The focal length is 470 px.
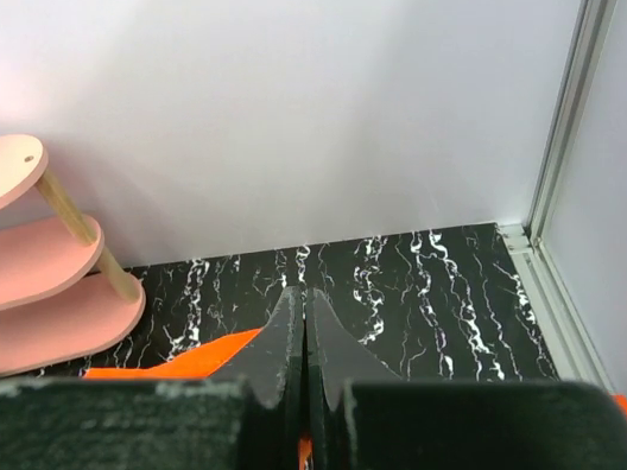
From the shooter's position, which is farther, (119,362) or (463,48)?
(119,362)

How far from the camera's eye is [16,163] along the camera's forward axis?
63.2 centimetres

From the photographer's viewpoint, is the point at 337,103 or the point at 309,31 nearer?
the point at 309,31

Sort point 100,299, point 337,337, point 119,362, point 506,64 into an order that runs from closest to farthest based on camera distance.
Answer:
point 337,337
point 506,64
point 119,362
point 100,299

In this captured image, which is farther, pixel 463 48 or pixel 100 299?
pixel 100 299

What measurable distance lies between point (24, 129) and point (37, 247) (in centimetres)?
18.9

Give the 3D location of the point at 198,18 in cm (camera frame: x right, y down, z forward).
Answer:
(-14.9, -28.2, 60.3)

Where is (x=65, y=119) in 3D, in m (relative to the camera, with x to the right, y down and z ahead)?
(-0.379, -0.177, 0.705)

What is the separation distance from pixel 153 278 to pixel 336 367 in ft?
3.000

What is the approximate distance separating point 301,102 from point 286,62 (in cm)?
6.6

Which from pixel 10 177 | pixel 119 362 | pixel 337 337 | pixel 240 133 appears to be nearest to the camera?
pixel 337 337

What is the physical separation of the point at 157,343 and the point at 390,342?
1.348ft

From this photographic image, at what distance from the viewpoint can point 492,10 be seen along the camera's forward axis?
60.4 cm

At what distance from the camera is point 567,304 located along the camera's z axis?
0.775 metres

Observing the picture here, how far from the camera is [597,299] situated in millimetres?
695

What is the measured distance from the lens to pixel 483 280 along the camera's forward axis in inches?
31.65

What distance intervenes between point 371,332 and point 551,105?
0.454m

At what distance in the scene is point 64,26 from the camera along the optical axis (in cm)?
60.5

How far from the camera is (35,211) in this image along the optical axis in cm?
82.6

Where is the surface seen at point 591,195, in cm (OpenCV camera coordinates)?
(40.7, -5.8, 67.7)

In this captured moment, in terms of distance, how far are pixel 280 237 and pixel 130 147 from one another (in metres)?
0.321

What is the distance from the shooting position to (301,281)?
86.9 cm

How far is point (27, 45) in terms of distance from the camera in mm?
621
